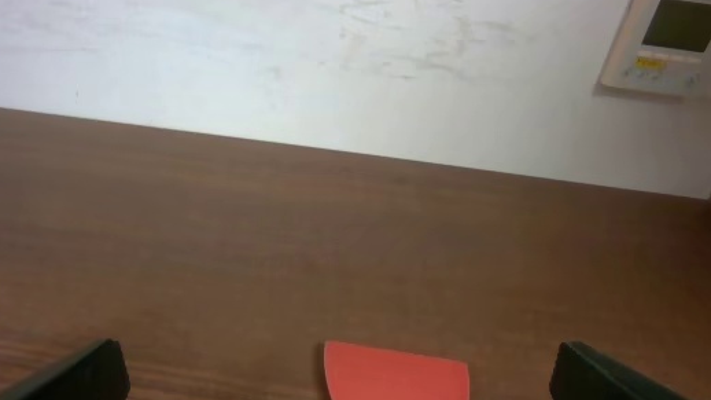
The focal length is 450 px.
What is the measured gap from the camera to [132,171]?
0.495 meters

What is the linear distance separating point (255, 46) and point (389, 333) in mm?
404

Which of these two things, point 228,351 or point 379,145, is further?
point 379,145

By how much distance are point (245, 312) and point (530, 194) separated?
42.1cm

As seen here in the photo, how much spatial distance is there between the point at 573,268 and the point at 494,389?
20.1 cm

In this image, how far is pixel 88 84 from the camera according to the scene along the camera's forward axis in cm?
58.0

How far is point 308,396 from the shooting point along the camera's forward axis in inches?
11.16

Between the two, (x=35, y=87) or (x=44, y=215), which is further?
(x=35, y=87)

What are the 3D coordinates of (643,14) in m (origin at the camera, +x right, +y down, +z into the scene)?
(0.338, -0.218, 0.535)

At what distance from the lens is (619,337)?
37.8 cm

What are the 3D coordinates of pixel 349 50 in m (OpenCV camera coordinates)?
(-0.009, -0.192, 0.571)

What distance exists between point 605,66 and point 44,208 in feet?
2.160

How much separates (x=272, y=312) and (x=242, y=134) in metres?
0.344

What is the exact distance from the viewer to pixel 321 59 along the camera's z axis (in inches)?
22.68

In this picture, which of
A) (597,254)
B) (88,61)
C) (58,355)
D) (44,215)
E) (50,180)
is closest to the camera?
(58,355)

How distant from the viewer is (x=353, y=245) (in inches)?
17.18

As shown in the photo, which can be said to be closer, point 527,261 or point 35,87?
point 527,261

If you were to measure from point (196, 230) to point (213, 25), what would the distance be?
0.284m

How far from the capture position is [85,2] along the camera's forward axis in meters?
0.533

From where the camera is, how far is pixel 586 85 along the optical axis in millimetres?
593

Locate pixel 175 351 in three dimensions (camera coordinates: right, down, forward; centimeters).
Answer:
(-12.3, 10.2, 29.6)

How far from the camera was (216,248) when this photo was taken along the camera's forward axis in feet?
1.310

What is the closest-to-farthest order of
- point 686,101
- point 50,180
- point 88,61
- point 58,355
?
point 58,355, point 50,180, point 88,61, point 686,101
